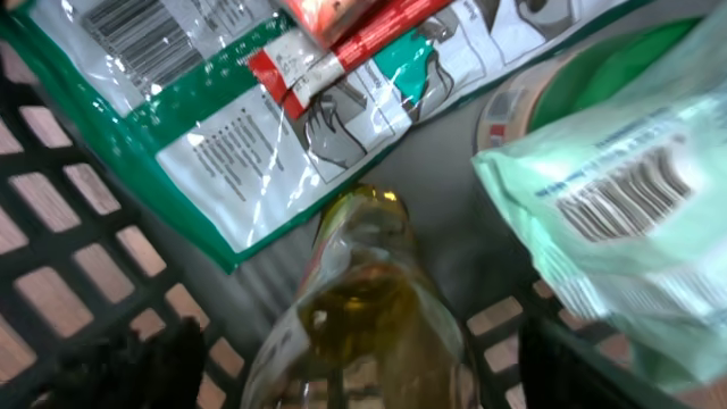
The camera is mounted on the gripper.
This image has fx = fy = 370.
Query: Tell me the name of whichever is closer to the gripper's fingertips, the green-and-white packet at pixel (193, 136) or the pale green bag at pixel (615, 205).
Result: The pale green bag
Query: The red wrapper at pixel (381, 30) is the destination. Which way should the green-and-white packet at pixel (193, 136) be pushed: left or right?
Result: Right
Query: Suppose the pale green bag at pixel (615, 205) doesn't move. Would the red wrapper at pixel (381, 30) have to travel farther from the camera or closer to the camera to reach it?
Result: Closer
Query: From the green-and-white packet at pixel (193, 136), is the red wrapper at pixel (381, 30) down or up in the frame?
Result: Up
